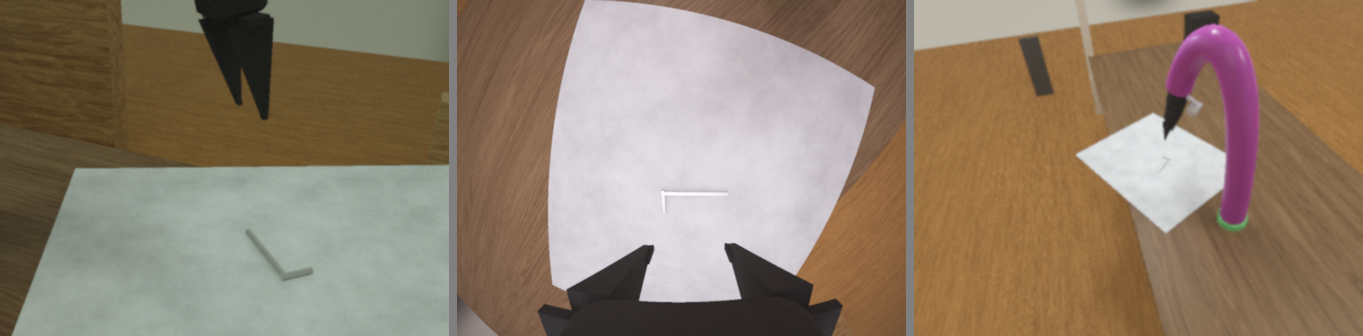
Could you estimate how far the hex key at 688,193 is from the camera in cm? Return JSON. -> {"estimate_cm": 29.2}
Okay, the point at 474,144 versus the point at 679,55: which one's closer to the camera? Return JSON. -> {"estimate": "point at 679,55"}
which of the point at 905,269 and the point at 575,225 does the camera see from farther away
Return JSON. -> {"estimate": "point at 905,269"}
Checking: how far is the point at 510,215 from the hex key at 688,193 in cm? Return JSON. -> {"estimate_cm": 35.9}
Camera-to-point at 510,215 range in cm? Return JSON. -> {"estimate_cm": 35.5}
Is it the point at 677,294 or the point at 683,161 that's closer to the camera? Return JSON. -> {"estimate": "point at 683,161"}
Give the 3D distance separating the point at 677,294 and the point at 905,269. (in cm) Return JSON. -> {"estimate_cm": 222.7}
